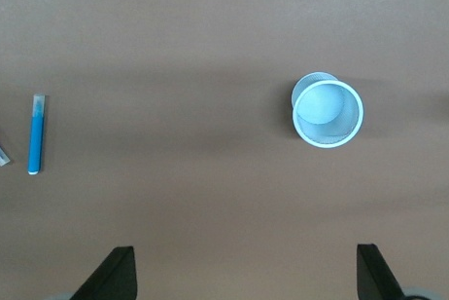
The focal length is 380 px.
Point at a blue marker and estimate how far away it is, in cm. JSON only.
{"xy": [39, 98], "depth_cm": 57.9}
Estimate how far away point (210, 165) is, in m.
0.605
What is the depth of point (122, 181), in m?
0.614
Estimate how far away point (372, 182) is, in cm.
60.7
